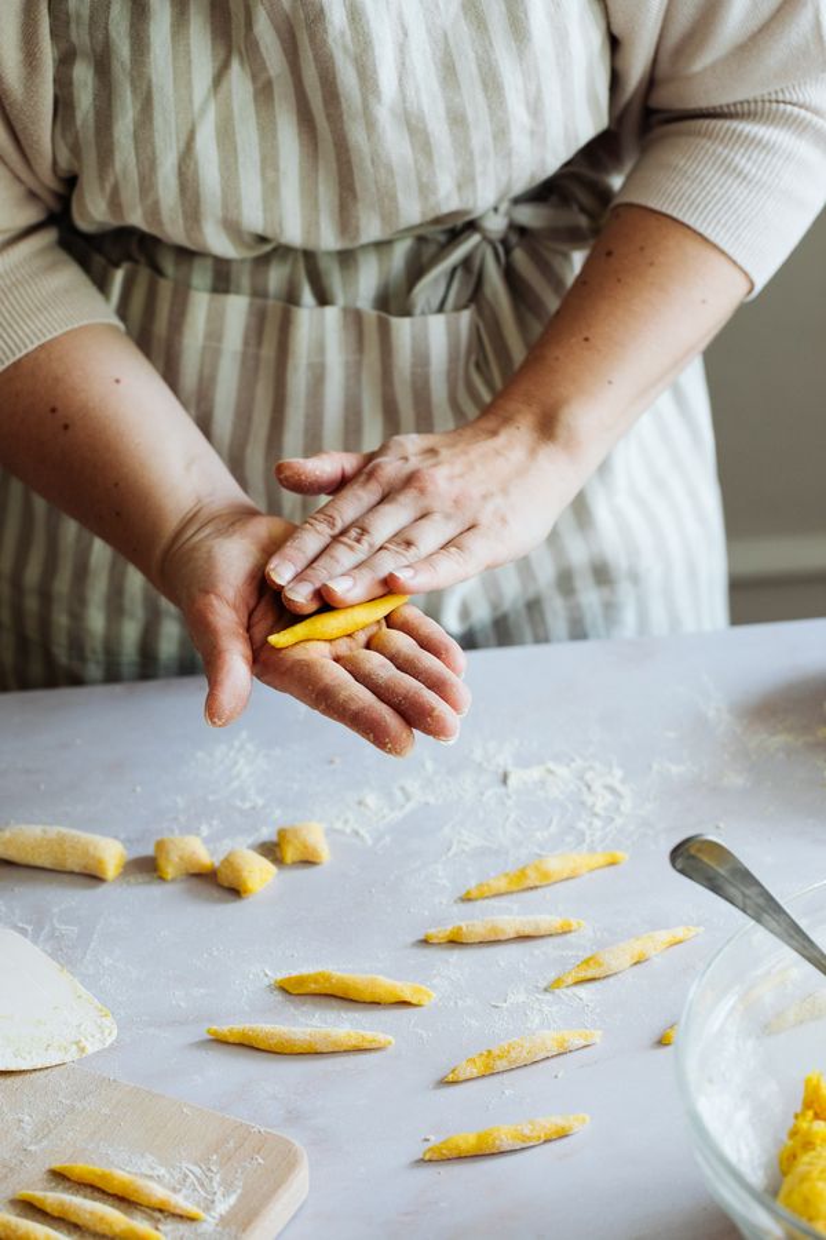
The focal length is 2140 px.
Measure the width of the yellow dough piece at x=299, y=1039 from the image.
1.0 cm
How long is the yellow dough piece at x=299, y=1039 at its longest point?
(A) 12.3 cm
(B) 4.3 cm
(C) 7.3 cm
(C)
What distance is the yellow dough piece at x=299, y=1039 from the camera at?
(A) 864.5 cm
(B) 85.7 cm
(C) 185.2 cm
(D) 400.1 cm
(B)
